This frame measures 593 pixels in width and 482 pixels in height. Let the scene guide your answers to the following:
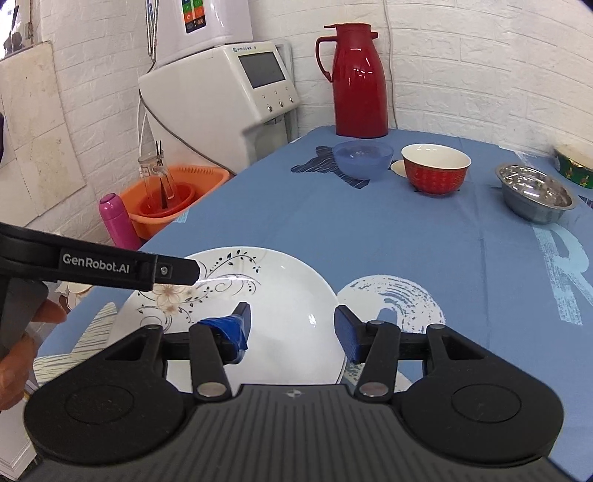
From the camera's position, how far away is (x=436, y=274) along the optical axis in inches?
9.65

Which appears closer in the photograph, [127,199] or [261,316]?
[261,316]

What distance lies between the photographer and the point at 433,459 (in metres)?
0.034

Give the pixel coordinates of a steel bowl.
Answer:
[534,193]

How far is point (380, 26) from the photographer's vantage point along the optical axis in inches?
20.48

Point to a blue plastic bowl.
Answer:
(361, 158)

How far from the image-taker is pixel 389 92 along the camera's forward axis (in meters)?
0.626

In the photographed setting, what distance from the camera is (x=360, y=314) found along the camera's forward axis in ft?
0.730

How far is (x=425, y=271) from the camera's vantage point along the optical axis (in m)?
0.251

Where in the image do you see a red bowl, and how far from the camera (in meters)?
(436, 169), 0.318 meters

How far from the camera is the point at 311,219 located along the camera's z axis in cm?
34.9

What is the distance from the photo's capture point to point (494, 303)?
20.3 cm

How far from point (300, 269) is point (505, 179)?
0.343 m

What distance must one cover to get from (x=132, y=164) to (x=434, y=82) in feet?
3.229

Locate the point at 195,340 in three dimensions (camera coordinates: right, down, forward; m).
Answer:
(-0.031, 0.030, 0.078)

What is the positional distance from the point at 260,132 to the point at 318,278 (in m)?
0.616

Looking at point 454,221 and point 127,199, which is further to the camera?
point 127,199

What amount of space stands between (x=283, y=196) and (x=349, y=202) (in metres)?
0.100

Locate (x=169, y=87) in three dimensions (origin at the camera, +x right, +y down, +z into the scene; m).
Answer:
(-0.364, -0.442, 0.639)

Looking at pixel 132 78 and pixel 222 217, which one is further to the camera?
pixel 132 78
